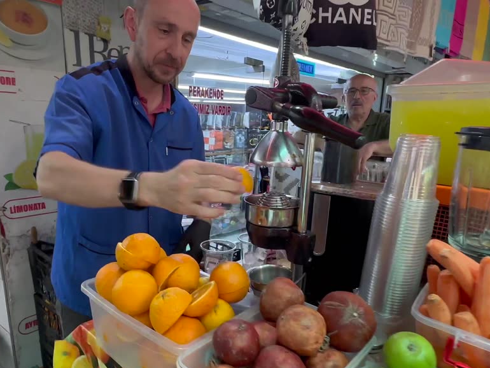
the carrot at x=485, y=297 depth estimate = 63.3 cm.
